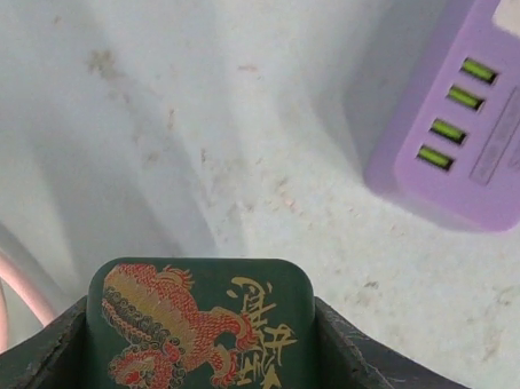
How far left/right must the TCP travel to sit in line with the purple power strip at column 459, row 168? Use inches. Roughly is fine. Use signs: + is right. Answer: 3
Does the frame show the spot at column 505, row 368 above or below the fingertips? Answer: below
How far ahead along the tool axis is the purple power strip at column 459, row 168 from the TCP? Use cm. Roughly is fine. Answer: 4
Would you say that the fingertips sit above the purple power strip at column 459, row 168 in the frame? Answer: no
